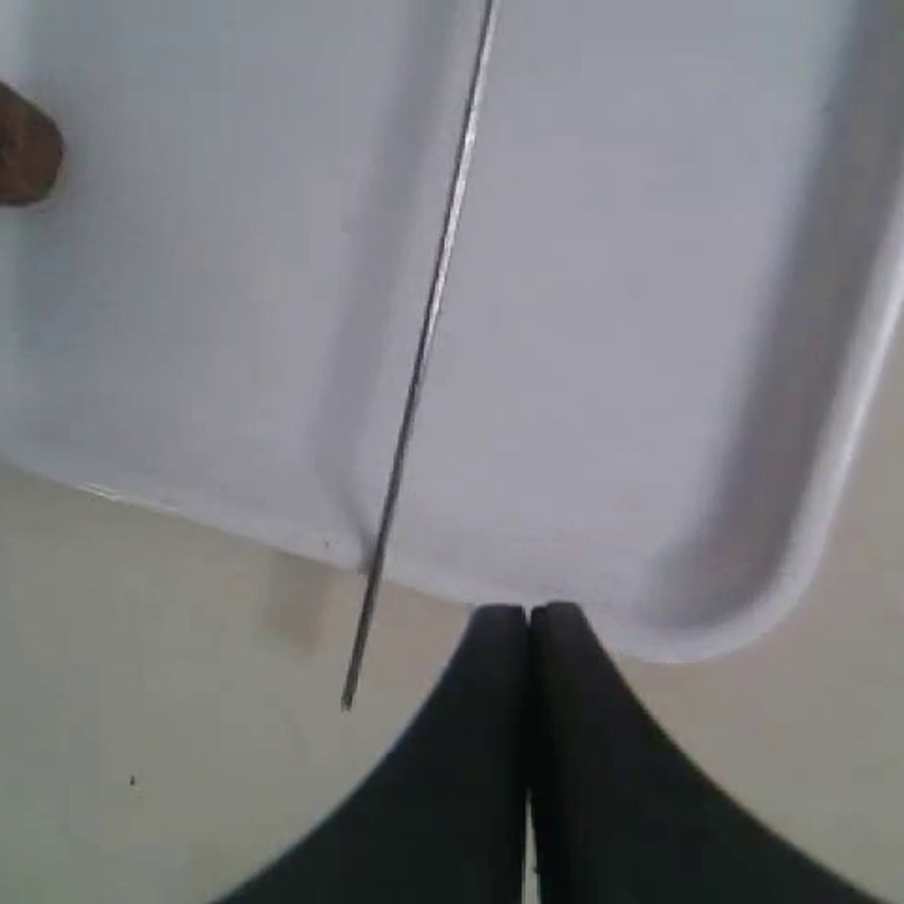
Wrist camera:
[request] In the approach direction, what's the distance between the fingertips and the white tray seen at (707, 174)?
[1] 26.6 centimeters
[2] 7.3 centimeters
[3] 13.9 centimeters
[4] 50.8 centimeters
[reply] [2] 7.3 centimeters
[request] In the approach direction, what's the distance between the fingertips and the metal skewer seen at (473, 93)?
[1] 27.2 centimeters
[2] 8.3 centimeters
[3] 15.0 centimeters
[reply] [2] 8.3 centimeters
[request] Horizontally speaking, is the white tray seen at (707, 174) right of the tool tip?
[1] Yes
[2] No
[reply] [1] Yes
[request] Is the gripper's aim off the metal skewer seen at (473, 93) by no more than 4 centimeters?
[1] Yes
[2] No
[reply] [2] No
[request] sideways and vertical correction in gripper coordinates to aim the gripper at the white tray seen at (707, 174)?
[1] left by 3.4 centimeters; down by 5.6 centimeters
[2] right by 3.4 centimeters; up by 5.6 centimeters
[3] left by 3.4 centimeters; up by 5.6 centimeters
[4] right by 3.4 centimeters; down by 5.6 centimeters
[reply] [2] right by 3.4 centimeters; up by 5.6 centimeters
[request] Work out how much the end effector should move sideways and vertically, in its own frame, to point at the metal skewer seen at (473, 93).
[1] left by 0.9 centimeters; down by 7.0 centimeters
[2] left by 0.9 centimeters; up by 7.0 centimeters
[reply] [2] left by 0.9 centimeters; up by 7.0 centimeters
